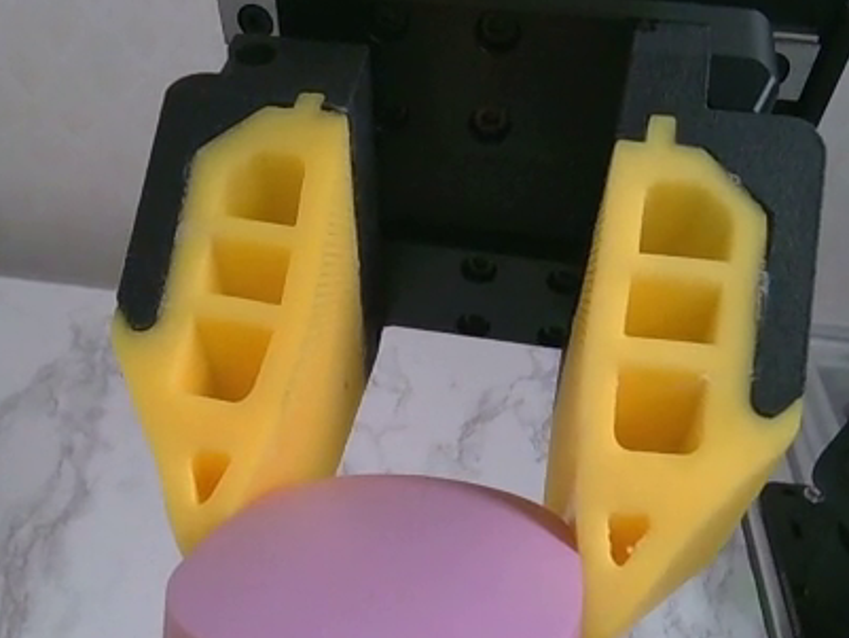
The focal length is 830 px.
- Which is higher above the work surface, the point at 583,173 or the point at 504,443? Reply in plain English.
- The one that's higher is the point at 583,173.
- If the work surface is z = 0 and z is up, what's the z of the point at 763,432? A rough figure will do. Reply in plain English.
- Measured up from the work surface, the point at 763,432 is at 354mm.
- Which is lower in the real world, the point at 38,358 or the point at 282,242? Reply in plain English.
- Of the point at 38,358 and the point at 282,242, the point at 38,358 is lower.
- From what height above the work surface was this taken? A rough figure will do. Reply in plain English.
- The camera is 415mm above the work surface.
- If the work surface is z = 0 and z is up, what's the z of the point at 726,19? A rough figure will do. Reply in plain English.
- Relative to the work surface, the height of the point at 726,19 is 382mm.
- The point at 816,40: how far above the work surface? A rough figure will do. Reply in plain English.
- Relative to the work surface, the height of the point at 816,40 is 377mm.
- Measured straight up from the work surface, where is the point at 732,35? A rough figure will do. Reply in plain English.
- The point at 732,35 is 381mm above the work surface.
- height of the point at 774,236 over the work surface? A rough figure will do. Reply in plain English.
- Relative to the work surface, the height of the point at 774,236 is 367mm.
